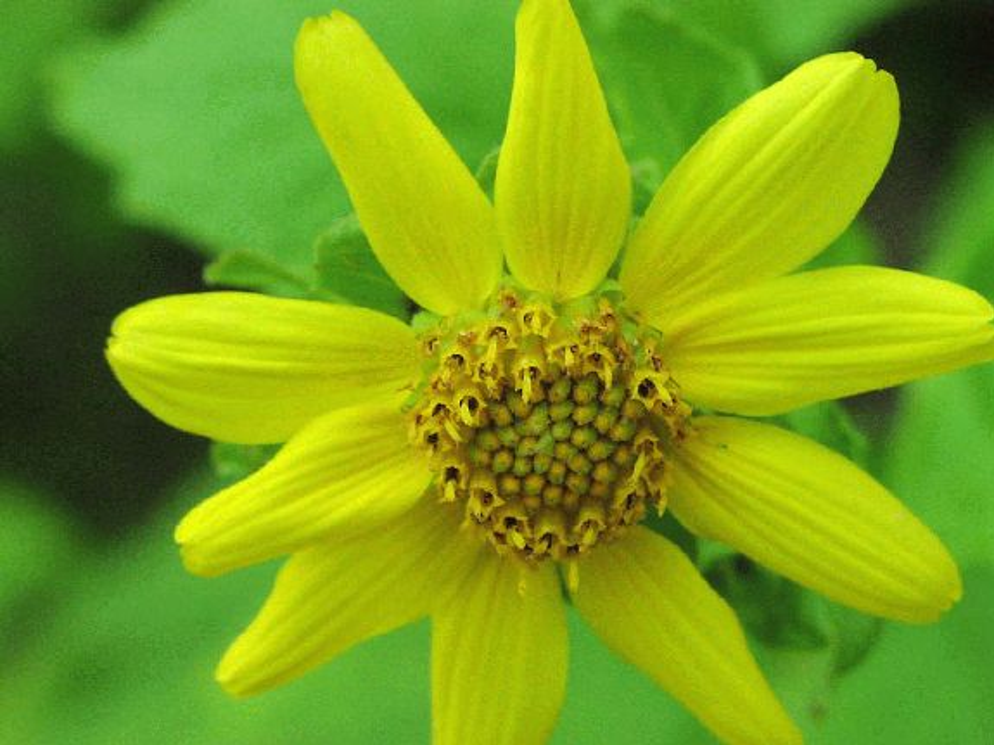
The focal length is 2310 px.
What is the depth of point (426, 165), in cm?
10.3
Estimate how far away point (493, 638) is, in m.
0.108
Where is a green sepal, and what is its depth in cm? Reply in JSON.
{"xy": [322, 277], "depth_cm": 11.0}
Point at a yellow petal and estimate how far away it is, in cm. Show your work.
Location: (825, 339)
Edge pixels: (666, 360), (991, 315)
Size in pixels = sqrt((991 - 666)^2 + (360 - 315)^2) = 328 px
Actual size ≈ 1.4 cm
Depth = focal length * actual size / size in pixels = 2310 * 1.4 / 328 = 9.9 cm
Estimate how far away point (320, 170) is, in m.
0.132
